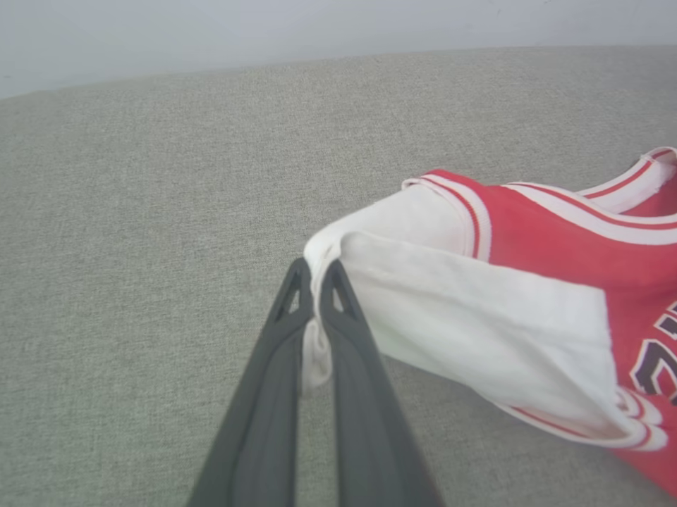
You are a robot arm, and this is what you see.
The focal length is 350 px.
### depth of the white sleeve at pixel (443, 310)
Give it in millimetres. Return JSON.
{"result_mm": 105}

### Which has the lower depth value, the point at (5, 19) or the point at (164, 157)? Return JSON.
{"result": "point at (164, 157)"}

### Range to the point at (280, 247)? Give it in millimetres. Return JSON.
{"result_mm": 206}

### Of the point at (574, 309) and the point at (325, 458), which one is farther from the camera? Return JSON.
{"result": "point at (325, 458)"}

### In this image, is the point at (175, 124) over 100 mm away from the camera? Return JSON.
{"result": true}

